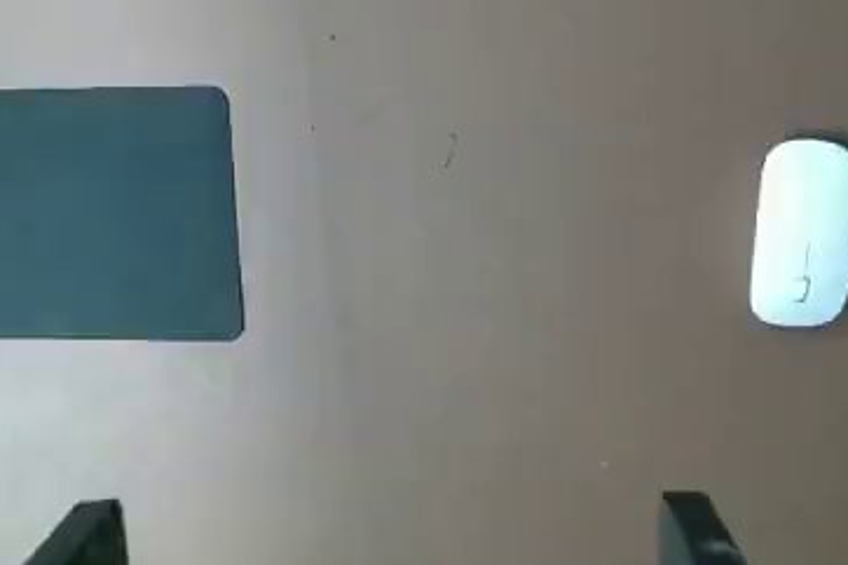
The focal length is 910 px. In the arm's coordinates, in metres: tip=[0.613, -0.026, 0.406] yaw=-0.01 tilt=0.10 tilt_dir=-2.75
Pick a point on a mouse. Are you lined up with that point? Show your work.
Mouse: at (804, 228)
Spot straight below the gripper: (499, 172)
Error right in the picture ~ 0.176 m
Error up in the picture ~ -0.028 m
Picture right, in the arm's axes = (cos(yaw), sin(yaw)) = (cos(-0.01), sin(-0.01)) = (1.000, -0.010)
Picture up, in the arm's axes = (-sin(yaw), cos(yaw)) = (0.010, 1.000)
Move = error right * picture right + error up * picture up = 0.176 * (1.000, -0.010) + (-0.028) * (0.010, 1.000) = (0.176, -0.030) m
Goal = tip + move = (0.613, -0.026) + (0.176, -0.030) = (0.789, -0.056) m
Distance to move = sqrt(0.176**2 + (-0.030)**2) = 0.179 m
Lined up (within 0.02 m)? 0.179 >= 0.02, so no
